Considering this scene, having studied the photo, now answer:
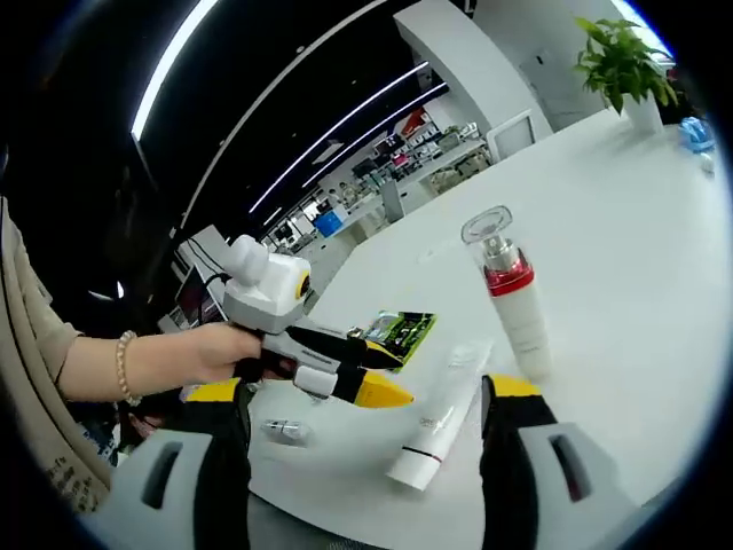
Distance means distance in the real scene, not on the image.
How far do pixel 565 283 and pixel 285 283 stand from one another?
0.323 metres

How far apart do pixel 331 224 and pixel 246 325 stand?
9.249ft

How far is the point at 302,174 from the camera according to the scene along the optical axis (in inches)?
200.79

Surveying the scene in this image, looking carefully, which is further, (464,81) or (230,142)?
(230,142)

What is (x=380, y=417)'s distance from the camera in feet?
0.882

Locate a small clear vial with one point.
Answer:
(284,431)

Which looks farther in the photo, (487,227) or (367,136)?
(367,136)

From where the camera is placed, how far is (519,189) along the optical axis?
20.75 inches

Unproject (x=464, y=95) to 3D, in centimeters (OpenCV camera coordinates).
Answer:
(108.0, -192.2, 188.1)

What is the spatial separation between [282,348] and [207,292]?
1.710 feet

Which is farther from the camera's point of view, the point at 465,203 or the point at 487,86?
the point at 487,86

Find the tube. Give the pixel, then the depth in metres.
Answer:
[441, 418], 0.213 metres

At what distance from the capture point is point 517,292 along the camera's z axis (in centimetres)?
14.1

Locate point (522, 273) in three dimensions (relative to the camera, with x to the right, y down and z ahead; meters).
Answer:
(0.107, -0.001, 0.137)

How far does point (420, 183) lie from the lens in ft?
7.375

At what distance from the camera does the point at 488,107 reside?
1761 mm

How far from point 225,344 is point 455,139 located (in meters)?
4.448

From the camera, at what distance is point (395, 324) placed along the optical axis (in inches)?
16.92

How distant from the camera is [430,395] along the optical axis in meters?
0.253
